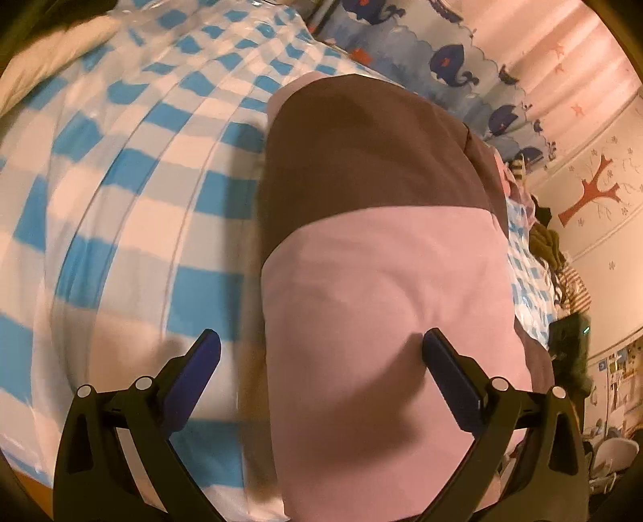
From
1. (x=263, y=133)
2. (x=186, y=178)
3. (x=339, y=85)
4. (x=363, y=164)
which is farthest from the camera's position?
(x=263, y=133)

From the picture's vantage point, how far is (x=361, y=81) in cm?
16.4

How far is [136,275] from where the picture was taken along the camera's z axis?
0.473 feet

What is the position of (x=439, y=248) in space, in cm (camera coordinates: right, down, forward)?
(6.5, -0.7, 12.4)

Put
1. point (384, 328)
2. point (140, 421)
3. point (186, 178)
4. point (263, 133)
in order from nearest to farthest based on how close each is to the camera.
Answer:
1. point (140, 421)
2. point (384, 328)
3. point (186, 178)
4. point (263, 133)

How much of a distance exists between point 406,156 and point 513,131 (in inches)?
57.41

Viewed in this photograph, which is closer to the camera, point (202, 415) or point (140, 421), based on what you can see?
point (140, 421)

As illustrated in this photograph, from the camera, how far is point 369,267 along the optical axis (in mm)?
118

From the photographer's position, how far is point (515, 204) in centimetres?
83.4

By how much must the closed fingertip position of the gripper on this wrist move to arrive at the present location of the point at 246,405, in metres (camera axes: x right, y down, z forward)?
(-0.051, 0.065, 0.016)

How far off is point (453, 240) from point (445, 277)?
0.077ft

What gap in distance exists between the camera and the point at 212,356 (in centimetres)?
10.0

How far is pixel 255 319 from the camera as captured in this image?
0.188 metres

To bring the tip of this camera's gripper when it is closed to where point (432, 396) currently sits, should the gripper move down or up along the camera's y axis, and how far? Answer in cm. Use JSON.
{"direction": "down", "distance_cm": 2.9}

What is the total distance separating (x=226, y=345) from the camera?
0.162 meters

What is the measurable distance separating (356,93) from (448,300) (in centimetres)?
16.0

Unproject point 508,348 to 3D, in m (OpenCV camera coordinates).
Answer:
(0.118, 0.054, 0.114)

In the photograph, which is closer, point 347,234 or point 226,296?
point 347,234

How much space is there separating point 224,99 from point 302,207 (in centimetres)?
30.9

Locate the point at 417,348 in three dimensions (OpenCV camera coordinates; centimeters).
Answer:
(4.6, 4.1, 10.7)

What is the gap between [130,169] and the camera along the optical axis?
0.173 meters

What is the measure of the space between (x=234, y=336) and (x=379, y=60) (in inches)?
42.29

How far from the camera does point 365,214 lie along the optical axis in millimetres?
127

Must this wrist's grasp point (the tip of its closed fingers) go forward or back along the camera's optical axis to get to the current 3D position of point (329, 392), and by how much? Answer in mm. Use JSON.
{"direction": "back", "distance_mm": 28}

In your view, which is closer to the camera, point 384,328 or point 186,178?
point 384,328

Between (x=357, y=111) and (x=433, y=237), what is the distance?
4.07 inches

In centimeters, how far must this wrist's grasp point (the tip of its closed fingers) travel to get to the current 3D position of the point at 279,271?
3.8
